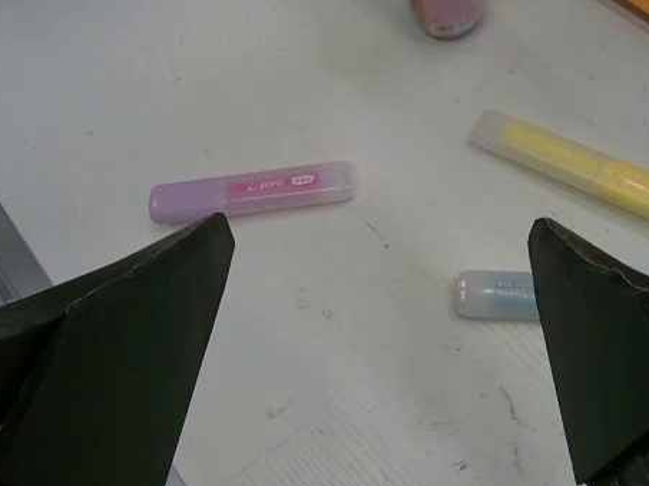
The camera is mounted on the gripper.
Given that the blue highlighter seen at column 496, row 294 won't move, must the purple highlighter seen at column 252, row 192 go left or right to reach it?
Right.
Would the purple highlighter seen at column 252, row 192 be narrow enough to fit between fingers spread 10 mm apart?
Nope.
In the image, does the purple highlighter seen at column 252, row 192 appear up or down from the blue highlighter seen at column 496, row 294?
Up.
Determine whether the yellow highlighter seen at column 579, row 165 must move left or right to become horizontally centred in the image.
Left.
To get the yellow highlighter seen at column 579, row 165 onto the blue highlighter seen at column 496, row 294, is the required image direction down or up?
Down.
